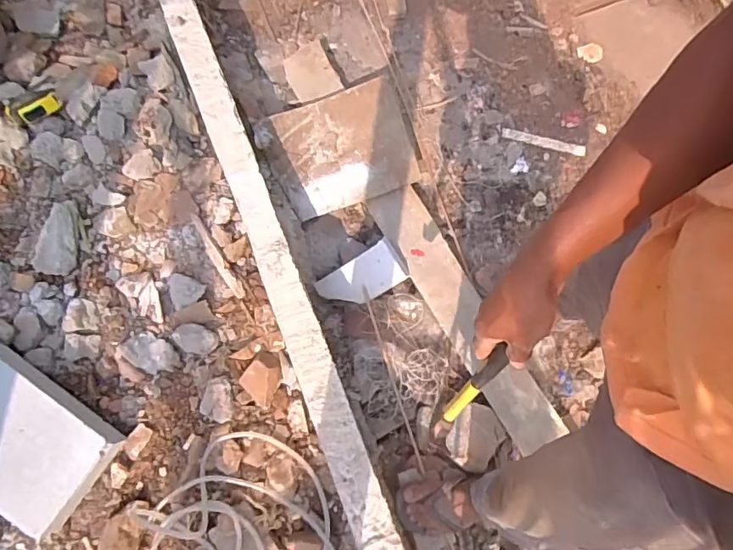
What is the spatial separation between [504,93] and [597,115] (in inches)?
11.32

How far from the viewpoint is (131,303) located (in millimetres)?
1034

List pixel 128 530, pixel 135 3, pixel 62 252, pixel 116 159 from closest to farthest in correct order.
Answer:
pixel 128 530, pixel 62 252, pixel 116 159, pixel 135 3

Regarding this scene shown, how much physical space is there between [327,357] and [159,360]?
35.2 centimetres

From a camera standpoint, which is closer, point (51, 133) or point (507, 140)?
point (51, 133)

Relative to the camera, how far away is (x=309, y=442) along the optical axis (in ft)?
3.286

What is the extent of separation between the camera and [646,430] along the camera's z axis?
40.5cm

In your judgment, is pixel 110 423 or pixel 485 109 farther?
pixel 485 109

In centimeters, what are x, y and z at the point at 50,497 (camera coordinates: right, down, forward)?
(-53.3, 37.6, 84.6)

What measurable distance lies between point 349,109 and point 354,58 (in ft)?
0.960

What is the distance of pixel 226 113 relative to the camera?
1044mm

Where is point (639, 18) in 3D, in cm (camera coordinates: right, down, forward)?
(88.4, -83.2, 162.5)

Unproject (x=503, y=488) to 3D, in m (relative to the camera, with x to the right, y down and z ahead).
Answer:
(0.178, 0.277, 0.652)

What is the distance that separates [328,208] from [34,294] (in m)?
0.637

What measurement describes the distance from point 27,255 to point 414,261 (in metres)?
0.823

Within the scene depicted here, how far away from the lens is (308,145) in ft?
3.942

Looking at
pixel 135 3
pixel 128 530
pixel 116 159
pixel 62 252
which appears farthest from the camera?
pixel 135 3

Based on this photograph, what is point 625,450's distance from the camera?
1.527ft

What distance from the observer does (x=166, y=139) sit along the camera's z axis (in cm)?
115.0

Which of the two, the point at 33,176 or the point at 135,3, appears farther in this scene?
the point at 135,3

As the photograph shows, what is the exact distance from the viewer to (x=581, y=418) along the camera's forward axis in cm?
115.7

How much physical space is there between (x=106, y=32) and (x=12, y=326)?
771mm

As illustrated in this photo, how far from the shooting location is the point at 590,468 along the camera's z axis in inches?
19.74
